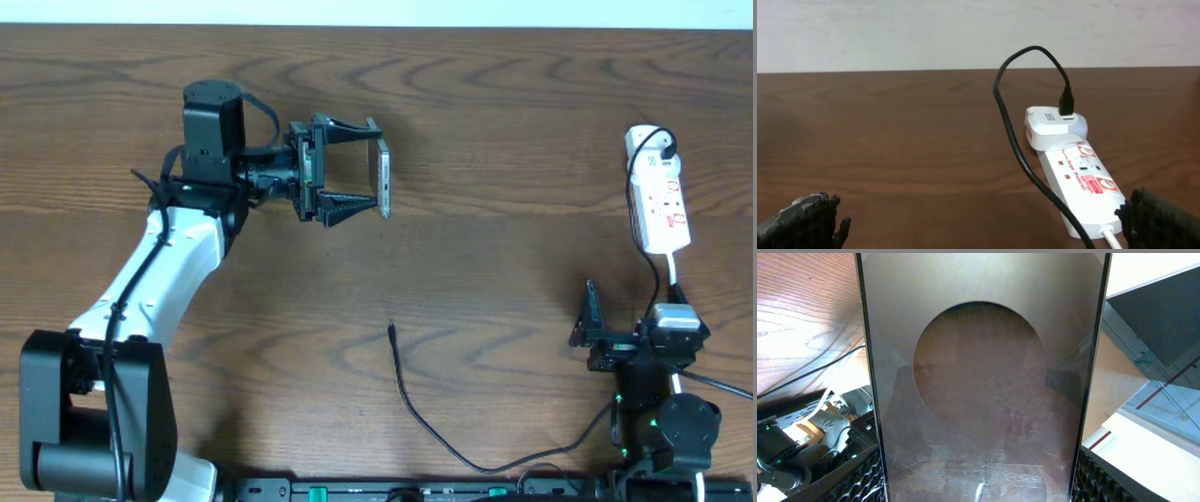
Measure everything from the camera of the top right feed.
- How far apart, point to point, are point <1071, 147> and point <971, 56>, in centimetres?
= 32.6
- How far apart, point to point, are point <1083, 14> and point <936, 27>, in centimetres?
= 29.2
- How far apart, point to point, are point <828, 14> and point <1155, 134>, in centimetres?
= 59.4
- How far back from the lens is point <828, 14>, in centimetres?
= 53.4
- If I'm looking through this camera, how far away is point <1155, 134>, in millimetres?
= 419
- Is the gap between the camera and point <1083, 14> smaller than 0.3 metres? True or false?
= False
